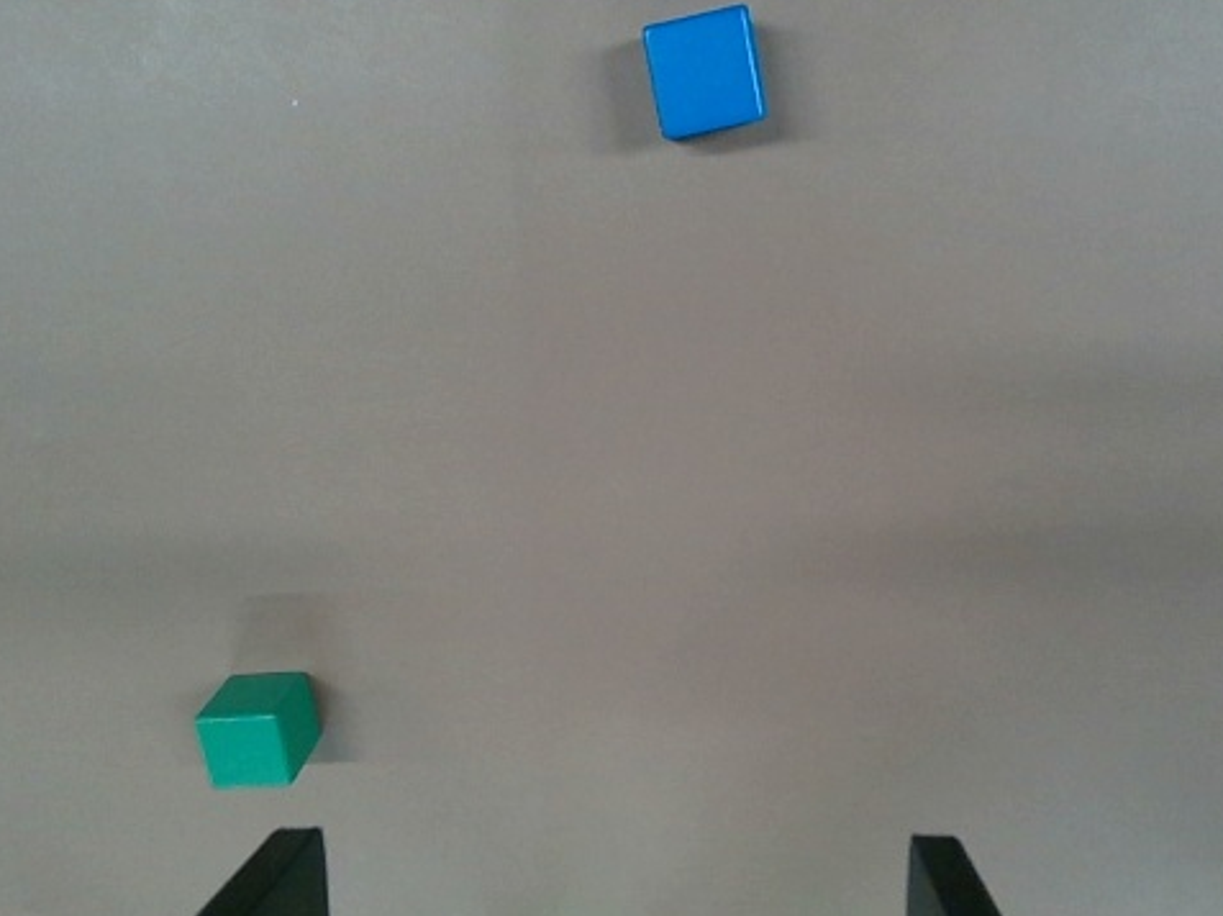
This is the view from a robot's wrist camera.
### If I tell you to grab whichever is farther left in the image, which do you take, the green cube near [257, 727] or the blue block near [701, 57]?
A) the blue block
B) the green cube
B

### Someone directly behind the camera, looking where it looks, wants to face the green cube near [257, 727]. Should they turn left or right?
A) right
B) left
B

